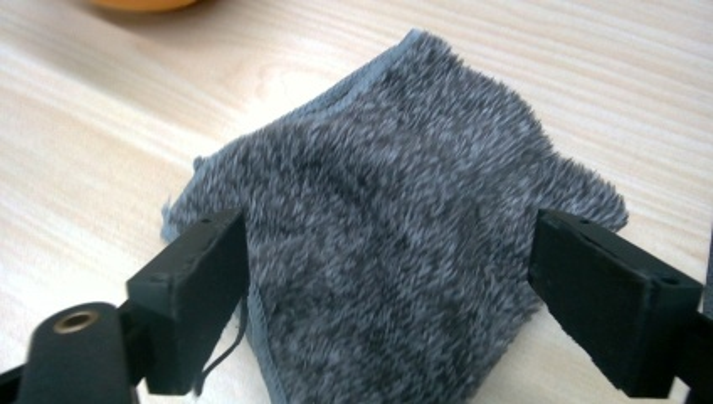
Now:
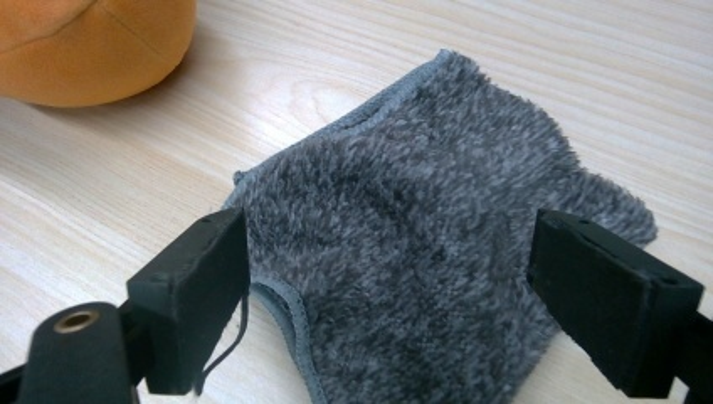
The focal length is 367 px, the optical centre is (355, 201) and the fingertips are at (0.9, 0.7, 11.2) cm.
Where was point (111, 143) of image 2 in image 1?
[68, 129]
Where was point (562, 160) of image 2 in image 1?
[534, 145]
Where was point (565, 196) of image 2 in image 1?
[537, 181]
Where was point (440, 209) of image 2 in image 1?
[404, 195]
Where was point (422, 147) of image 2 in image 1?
[389, 131]
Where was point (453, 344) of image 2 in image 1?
[415, 334]
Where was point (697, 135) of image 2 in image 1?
[673, 120]
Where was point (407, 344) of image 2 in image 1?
[370, 335]
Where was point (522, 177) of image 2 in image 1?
[491, 162]
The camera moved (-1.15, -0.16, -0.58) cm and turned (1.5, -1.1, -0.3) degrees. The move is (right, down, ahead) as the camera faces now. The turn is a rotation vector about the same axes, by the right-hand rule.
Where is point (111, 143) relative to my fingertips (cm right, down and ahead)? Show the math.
Match in image 1: (68, 129)
Lens distortion: small
Corrected for the turn = (68, 129) rotated by (-1.5, 1.1, 0.3) degrees = (81, 138)
Disparity in x = 81 - 111 = -30 px
Pixels from centre = 81 - 355 = -274 px
Depth = (focal length · move right - pixels from centre · move ahead) / disparity = (367 · (-1.15) - (-274) · (-0.58)) / (-30) = (-422.05 - 158.92) / (-30) = -580.97 / (-30) = 19.4 cm
Right of the camera = (x - centre x) · depth / focal length = (111 - 355) · 19.4 / 367 = -12.9 cm
Down from the camera = (y - centre y) · depth / focal length = (143 - 201) · 19.4 / 367 = -3.1 cm
Offset = (right, down, depth) - fingertips = (-12.9, -3.1, 19.4) - (0.9, 0.7, 11.2) = (-13.8, -3.8, 8.2) cm
If I closed now, would that point be between the fingertips? no
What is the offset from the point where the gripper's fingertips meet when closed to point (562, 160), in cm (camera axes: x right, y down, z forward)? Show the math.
Match in image 1: (534, 145)
Lens distortion: small
Corrected for the turn = (534, 145) rotated by (-1.5, 1.1, 0.3) degrees = (542, 155)
Disparity in x = 542 - 562 = -20 px
Pixels from centre = 542 - 355 = 187 px
Depth = (focal length · move right - pixels from centre · move ahead) / disparity = (367 · (-1.15) - 187 · (-0.58)) / (-20) = (-422.05 - (-108.46)) / (-20) = -313.59 / (-20) = 15.7 cm
Right of the camera = (x - centre x) · depth / focal length = (562 - 355) · 15.7 / 367 = 8.9 cm
Down from the camera = (y - centre y) · depth / focal length = (160 - 201) · 15.7 / 367 = -1.8 cm
Offset = (right, down, depth) - fingertips = (8.9, -1.8, 15.7) - (0.9, 0.7, 11.2) = (8.0, -2.5, 4.5) cm
If I closed now, would that point be between the fingertips? no
